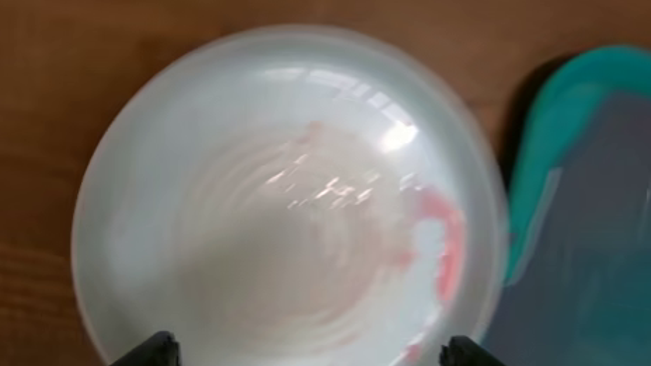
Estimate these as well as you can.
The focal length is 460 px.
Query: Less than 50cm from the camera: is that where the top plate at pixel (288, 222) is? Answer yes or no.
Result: yes
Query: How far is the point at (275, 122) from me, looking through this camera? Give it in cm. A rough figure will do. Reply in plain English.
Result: 21cm.
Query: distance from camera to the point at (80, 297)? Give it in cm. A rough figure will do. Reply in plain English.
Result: Approximately 18cm.
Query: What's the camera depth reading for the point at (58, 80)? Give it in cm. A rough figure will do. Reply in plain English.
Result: Its depth is about 20cm.
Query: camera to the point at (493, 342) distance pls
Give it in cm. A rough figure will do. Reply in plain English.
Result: 24cm.
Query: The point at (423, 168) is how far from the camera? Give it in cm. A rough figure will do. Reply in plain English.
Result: Approximately 21cm.
